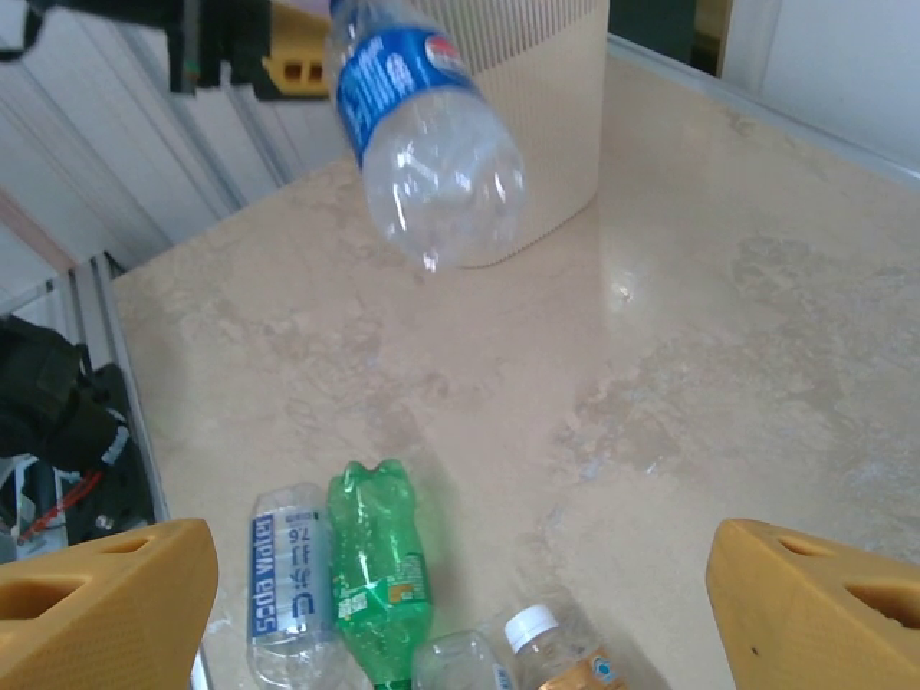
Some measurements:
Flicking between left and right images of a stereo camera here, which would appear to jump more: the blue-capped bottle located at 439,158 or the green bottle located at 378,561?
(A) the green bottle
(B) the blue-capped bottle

(B)

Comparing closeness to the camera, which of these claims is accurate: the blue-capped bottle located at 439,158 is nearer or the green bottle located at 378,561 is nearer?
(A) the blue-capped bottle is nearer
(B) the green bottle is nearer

(A)

